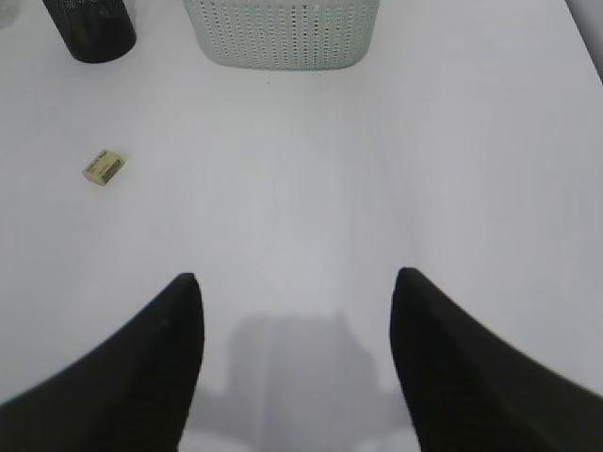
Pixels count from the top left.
Q1. So how far away from us is the sage-green basket @ x=281, y=33 in this picture? No need to be exact.
A1. approximately 48 centimeters

Q2. closest to cam between point x=510, y=266 and point x=339, y=167?
A2. point x=510, y=266

Q3. Guess how far point x=321, y=231 is from the lens. No need to be exact.
A3. approximately 39 centimeters

Q4. How much farther from the viewer is point x=20, y=66 than point x=237, y=178? No need to be exact.
A4. approximately 11 centimeters

